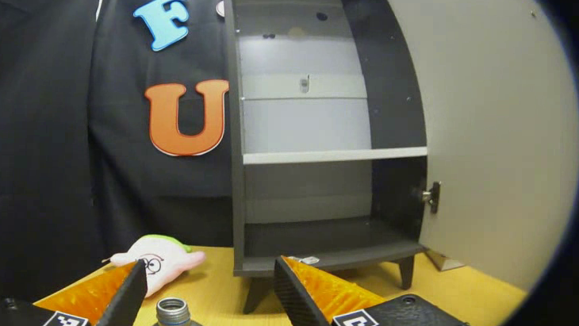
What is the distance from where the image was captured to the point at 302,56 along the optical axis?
647 mm

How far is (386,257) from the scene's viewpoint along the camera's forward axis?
0.39 metres

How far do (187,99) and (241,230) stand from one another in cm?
58.8

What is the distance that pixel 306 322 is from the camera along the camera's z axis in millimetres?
94

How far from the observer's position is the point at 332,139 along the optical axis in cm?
65.2

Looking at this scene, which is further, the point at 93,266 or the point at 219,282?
the point at 93,266

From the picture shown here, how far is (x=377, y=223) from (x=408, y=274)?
0.17m

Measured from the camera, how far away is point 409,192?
0.47 metres

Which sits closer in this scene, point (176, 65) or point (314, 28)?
point (314, 28)

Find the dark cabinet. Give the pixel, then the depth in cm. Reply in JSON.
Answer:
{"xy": [320, 101], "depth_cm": 63.7}

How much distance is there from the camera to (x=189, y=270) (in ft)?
1.79

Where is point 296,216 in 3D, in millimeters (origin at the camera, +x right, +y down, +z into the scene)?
(21, 148, 611)

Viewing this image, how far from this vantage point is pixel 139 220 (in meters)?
0.76

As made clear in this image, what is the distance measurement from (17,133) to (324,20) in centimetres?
102.1

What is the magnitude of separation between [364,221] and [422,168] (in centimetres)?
21.7

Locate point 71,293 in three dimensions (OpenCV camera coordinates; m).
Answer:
(-0.093, 0.074, 0.070)

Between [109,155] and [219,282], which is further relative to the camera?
[109,155]

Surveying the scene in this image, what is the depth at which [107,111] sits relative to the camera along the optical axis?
0.70m
